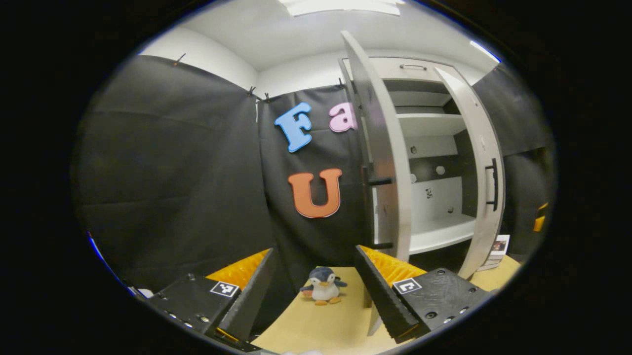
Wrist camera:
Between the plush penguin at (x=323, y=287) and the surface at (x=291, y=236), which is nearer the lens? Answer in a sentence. Out of the surface at (x=291, y=236) and the plush penguin at (x=323, y=287), closest to the camera is the plush penguin at (x=323, y=287).
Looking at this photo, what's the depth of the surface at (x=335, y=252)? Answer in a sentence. Measured from the camera, the surface at (x=335, y=252) is 88.8 cm away.
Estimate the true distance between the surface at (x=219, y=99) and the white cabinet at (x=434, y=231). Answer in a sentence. The estimated distance from the white cabinet at (x=434, y=231) to the surface at (x=219, y=99) is 118.8 cm.
